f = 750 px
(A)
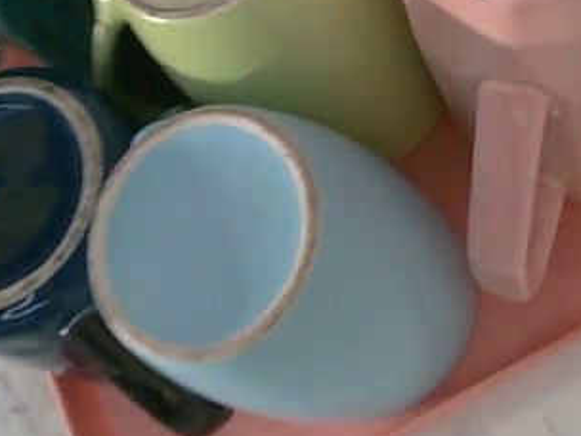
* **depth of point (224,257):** 0.161m
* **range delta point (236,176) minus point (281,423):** -0.092m
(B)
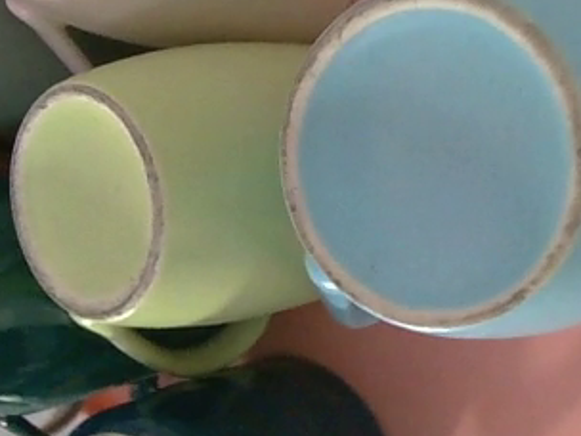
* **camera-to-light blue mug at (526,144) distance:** 0.113m
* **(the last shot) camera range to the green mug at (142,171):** 0.166m
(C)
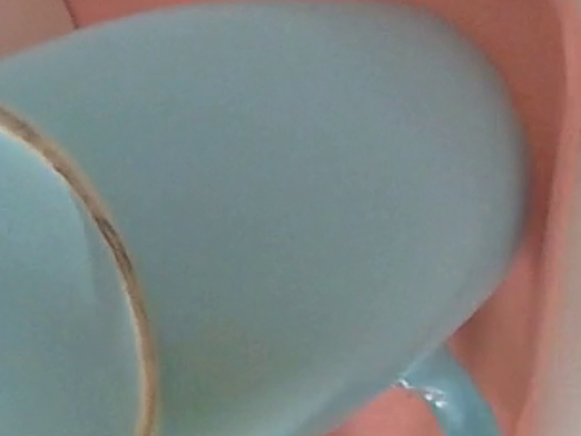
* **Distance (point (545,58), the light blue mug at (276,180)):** 0.080m
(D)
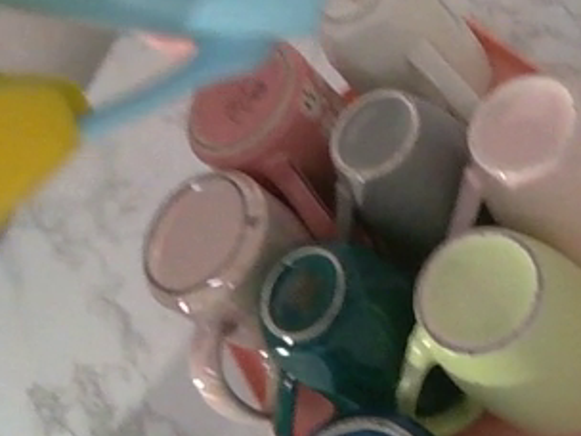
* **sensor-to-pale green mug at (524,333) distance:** 0.295m
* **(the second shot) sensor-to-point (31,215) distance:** 0.193m
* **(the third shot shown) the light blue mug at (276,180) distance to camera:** 0.097m
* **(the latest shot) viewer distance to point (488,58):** 0.482m
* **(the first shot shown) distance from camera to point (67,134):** 0.209m
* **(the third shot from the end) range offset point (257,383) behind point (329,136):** 0.110m
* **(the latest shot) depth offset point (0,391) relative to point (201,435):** 0.146m
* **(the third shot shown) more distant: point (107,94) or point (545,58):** point (545,58)
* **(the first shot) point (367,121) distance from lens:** 0.227m
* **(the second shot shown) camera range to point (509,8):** 0.109m
